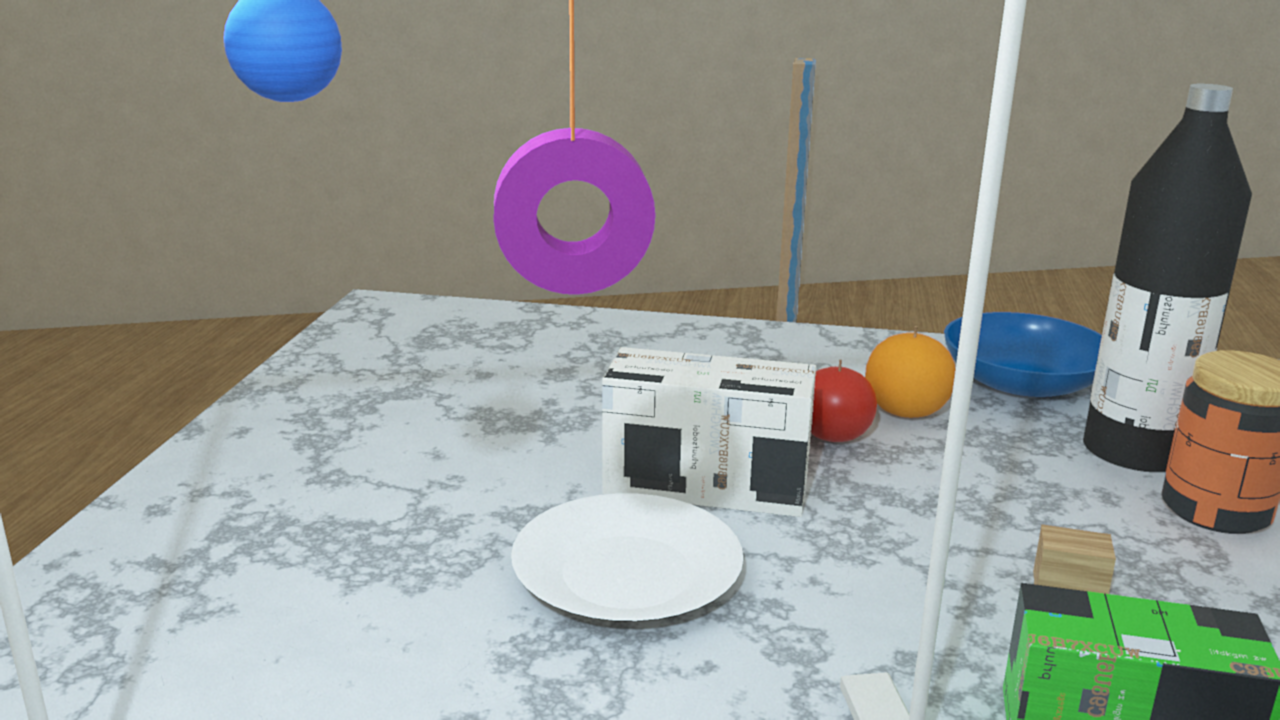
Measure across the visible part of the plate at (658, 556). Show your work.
Real size ≈ 16.0 cm
Edges: (511, 556), (742, 556)
Apparent size = 742 - 511 = 231 px
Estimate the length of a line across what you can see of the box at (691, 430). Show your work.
Real size ≈ 15.8 cm
Edges: (602, 422), (809, 441)
Apparent size = √((809 - 602)² + (441 - 422)²) = 208 px
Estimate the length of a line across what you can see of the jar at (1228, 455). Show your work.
Real size ≈ 13.7 cm
Edges: (1213, 530), (1249, 352)
Apparent size = √((1249 - 1213)² + (530 - 352)²) = 182 px
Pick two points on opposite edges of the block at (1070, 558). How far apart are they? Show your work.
Real size ≈ 5.0 cm
Edges: (1036, 554), (1114, 565)
Apparent size = √((1114 - 1036)² + (565 - 554)²) = 79 px
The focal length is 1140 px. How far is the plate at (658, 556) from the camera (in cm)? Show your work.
Distance = focal length · real size / apparent size = 1140 · 16.0 / 231 = 79.0 cm
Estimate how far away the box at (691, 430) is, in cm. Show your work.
Distance = focal length · real size / apparent size = 1140 · 15.8 / 208 = 86.6 cm
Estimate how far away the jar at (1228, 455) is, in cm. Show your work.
Distance = focal length · real size / apparent size = 1140 · 13.7 / 182 = 85.8 cm
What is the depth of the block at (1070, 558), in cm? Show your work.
Distance = focal length · real size / apparent size = 1140 · 5.0 / 79 = 72.2 cm
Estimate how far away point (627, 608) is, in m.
0.759
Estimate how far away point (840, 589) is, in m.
0.791
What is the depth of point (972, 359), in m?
0.519
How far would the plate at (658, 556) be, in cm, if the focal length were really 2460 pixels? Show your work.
Distance = focal length · real size / apparent size = 2460 · 16.0 / 231 = 170.4 cm
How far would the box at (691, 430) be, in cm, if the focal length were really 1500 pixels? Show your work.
Distance = focal length · real size / apparent size = 1500 · 15.8 / 208 = 113.9 cm
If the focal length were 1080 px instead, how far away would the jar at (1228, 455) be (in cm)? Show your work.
Distance = focal length · real size / apparent size = 1080 · 13.7 / 182 = 81.3 cm
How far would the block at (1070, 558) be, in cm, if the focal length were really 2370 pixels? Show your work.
Distance = focal length · real size / apparent size = 2370 · 5.0 / 79 = 150.0 cm
